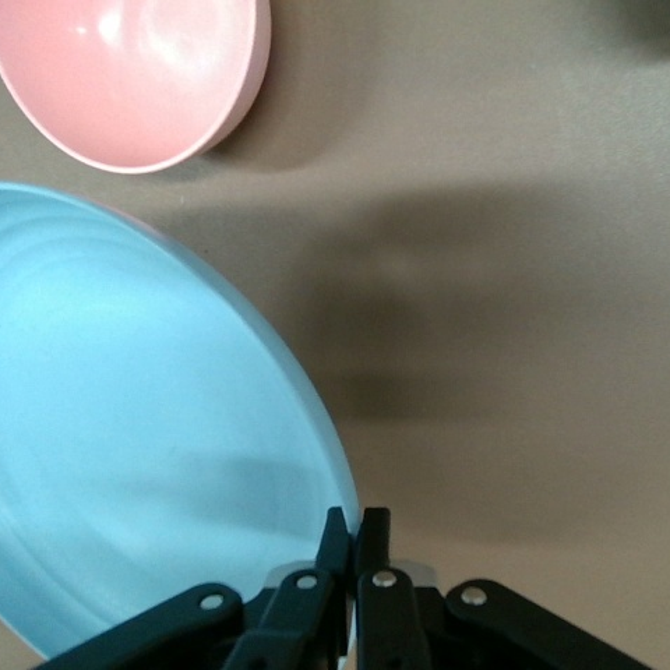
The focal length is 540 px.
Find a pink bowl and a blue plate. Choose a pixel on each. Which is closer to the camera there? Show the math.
Pink bowl: at (129, 77), depth ≈ 28.0 cm
Blue plate: at (115, 420), depth ≈ 18.9 cm
Compare the depths: 18.9 < 28.0
Answer: blue plate
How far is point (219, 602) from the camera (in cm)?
10.8
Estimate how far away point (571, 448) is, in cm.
29.2
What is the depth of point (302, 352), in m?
0.316
